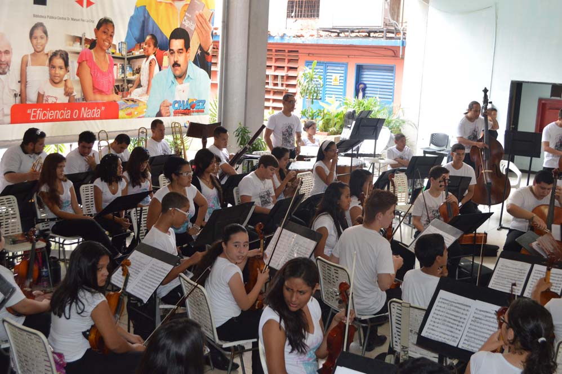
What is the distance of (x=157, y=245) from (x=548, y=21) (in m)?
10.5

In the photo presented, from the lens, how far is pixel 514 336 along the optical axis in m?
2.67

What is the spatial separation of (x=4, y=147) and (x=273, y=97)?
11.8 meters

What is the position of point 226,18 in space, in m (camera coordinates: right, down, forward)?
(-1.01, -3.09, 10.90)

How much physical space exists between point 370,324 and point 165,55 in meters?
7.09

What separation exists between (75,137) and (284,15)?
13.3 metres

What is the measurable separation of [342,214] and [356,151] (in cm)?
586

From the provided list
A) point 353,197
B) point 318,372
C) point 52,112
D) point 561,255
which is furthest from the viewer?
point 52,112

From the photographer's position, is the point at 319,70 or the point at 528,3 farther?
the point at 319,70

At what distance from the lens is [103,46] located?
891 cm

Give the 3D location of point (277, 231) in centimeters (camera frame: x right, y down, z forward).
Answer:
(-2, 32, 430)

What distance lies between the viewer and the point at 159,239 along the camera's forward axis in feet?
14.4

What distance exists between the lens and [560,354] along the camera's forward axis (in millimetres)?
3113

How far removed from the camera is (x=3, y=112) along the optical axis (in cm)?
754

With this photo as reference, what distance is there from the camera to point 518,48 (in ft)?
40.8

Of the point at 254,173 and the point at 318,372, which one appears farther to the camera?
the point at 254,173

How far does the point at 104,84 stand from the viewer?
8.96m

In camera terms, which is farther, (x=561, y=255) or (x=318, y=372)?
(x=561, y=255)

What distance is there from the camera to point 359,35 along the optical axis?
18062mm

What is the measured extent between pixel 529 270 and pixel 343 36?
1541cm

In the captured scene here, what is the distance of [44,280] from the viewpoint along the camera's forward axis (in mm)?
5805

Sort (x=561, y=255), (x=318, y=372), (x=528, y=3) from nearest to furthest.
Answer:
(x=318, y=372) → (x=561, y=255) → (x=528, y=3)

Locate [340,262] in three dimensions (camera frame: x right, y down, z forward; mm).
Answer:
(439, 556, 4395)
